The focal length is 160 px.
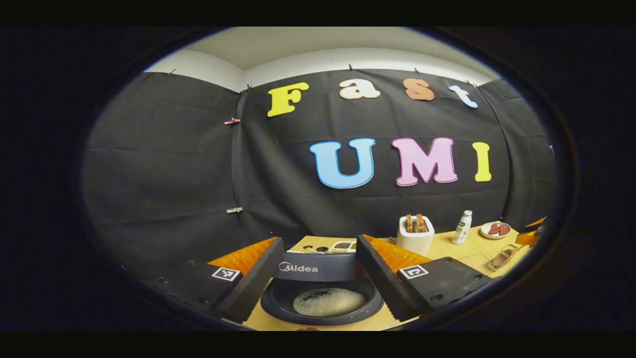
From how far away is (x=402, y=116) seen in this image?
27.01 inches

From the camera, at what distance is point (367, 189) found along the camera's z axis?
31.32 inches

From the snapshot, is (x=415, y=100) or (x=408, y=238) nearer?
(x=408, y=238)

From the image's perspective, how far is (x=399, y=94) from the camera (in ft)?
2.18

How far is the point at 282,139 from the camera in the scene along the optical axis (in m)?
0.86

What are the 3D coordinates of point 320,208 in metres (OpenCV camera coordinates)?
(0.018, 0.156, 0.870)

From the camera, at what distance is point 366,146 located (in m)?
0.76

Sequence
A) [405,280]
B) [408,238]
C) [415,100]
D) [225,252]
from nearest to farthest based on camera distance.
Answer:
[405,280] → [408,238] → [415,100] → [225,252]

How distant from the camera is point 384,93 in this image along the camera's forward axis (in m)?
0.69

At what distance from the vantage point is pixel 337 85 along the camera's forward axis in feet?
2.44

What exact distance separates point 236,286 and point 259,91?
1170mm

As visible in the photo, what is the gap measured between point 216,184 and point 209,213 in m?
0.21

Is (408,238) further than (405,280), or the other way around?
(408,238)

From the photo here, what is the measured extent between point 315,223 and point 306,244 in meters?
0.16

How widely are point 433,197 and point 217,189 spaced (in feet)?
4.14

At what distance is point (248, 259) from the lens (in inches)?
4.24

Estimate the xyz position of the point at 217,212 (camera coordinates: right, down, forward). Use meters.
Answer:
(-0.624, 0.204, 0.835)
